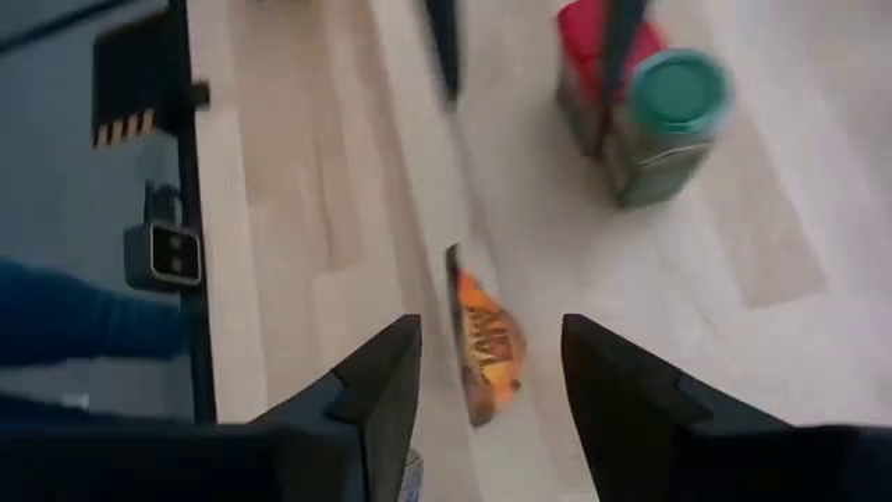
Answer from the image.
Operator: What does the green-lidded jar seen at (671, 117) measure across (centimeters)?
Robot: ~5.2 cm
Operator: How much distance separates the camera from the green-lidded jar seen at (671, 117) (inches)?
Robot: ~8.0 in
